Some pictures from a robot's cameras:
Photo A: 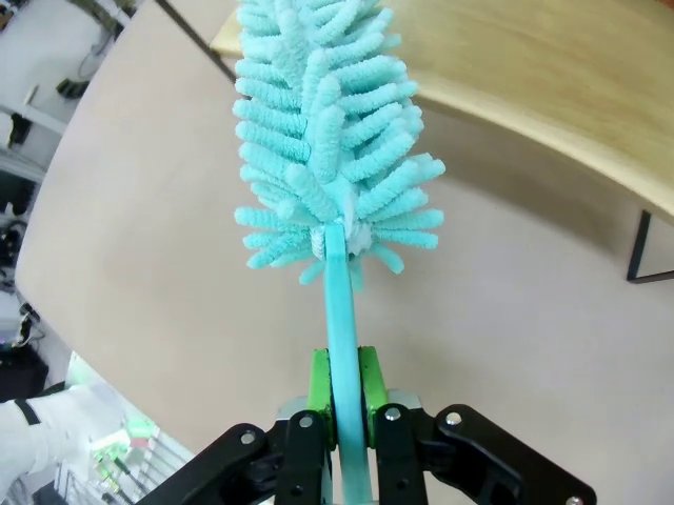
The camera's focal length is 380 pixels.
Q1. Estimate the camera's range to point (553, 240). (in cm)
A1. 32.0 cm.

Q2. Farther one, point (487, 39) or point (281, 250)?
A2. Point (487, 39).

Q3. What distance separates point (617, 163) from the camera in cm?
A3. 16.7 cm.

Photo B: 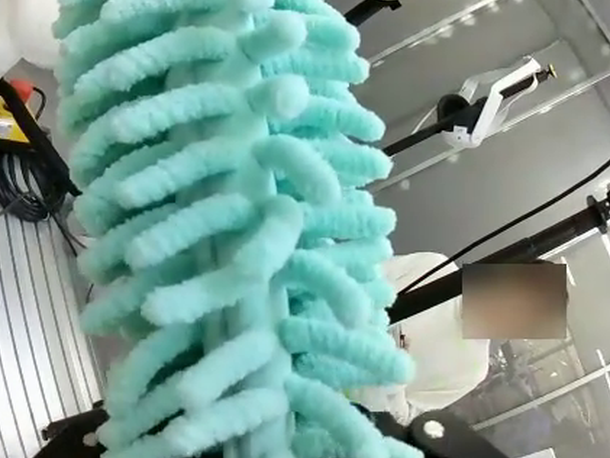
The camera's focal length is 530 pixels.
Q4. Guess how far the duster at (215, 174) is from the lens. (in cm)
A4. 8.6 cm.

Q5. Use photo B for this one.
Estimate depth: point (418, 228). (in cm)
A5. 240.9 cm.

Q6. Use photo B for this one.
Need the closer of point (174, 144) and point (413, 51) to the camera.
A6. Point (174, 144).

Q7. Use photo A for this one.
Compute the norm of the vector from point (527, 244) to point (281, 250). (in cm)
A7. 26.6 cm.

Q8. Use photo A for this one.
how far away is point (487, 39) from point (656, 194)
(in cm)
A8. 13.8 cm.

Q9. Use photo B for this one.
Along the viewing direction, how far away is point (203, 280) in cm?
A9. 8.1 cm.

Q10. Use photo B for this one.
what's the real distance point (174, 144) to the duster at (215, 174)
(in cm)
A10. 0.9 cm.

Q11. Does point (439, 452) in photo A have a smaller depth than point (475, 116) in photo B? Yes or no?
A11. Yes.

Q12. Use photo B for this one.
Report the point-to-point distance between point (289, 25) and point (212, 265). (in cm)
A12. 4.3 cm.

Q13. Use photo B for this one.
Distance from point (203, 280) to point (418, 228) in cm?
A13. 239.0 cm.

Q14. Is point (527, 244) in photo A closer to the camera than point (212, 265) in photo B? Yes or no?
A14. No.

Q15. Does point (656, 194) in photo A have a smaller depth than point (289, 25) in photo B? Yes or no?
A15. No.

